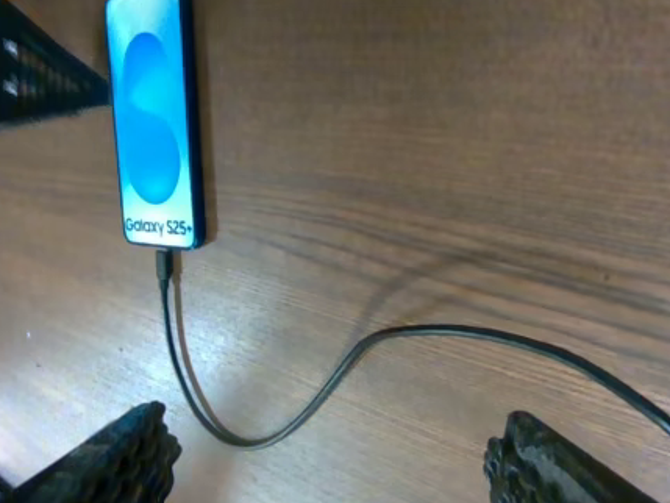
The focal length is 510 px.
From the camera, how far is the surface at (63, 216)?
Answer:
Maybe 40.0 cm.
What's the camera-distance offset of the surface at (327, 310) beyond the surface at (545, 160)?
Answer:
Just about 7.0 cm.
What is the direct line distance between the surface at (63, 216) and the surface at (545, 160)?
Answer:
My estimate is 36.0 cm.
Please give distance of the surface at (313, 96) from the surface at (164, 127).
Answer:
10.6 cm
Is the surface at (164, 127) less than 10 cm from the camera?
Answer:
no
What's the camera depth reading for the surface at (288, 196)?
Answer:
Approximately 27.3 cm.
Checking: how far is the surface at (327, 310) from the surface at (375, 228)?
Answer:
It's about 5.3 cm.
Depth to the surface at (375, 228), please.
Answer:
Looks like 24.6 cm.
